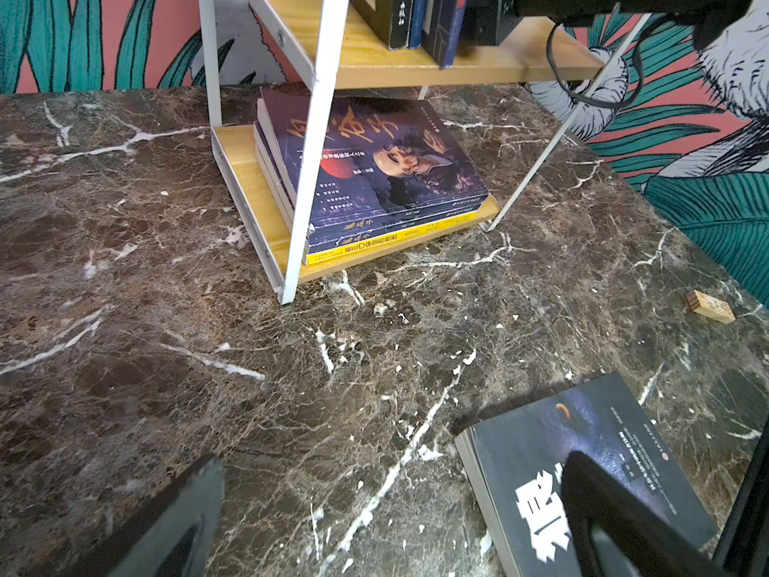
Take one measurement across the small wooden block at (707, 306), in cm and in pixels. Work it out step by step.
True size ≈ 7.4 cm
Edges: (685, 298), (734, 316)
Size in the image = √((734 - 685)² + (316 - 298)²) = 52 px
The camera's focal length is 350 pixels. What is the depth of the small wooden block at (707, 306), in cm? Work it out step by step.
Depth = focal length · true size / size in the image = 350 · 7.4 / 52 = 49.8 cm
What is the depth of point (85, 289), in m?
0.28
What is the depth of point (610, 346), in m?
0.42
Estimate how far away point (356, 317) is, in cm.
34.0
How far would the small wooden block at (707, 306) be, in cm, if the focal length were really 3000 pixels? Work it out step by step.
Depth = focal length · true size / size in the image = 3000 · 7.4 / 52 = 426.9 cm
